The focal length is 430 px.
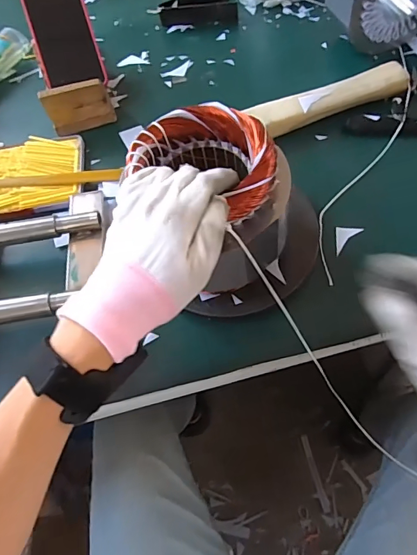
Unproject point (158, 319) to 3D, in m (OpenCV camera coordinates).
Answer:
(-0.033, 0.027, 0.288)

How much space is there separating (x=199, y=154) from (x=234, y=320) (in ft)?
0.549

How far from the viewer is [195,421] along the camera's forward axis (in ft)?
3.416

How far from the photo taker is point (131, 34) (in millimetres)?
681

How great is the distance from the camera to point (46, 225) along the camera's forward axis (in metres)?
0.452

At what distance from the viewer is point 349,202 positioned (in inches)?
18.74

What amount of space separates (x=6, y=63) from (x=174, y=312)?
58.1cm

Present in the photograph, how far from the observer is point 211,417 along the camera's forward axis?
3.487 feet

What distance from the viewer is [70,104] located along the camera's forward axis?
21.55 inches

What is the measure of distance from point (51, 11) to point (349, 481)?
1.142m

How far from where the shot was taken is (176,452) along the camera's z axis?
2.031ft

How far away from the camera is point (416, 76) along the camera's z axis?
55.1cm

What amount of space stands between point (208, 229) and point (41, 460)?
17.9cm

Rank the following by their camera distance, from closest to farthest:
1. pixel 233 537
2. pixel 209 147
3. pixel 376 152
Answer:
pixel 209 147 → pixel 376 152 → pixel 233 537

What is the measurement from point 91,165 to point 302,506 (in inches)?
33.87

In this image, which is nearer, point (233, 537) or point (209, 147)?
point (209, 147)

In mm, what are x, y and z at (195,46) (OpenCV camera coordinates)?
(-21, -367, 649)

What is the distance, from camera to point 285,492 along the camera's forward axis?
3.285 ft

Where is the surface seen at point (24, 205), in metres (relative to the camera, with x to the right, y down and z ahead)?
(-0.220, -0.088, 0.519)

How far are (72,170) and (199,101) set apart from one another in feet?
0.669

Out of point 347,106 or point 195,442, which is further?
point 195,442

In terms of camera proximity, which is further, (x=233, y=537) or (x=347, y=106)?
(x=233, y=537)

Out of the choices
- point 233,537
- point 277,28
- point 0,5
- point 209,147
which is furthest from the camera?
point 233,537
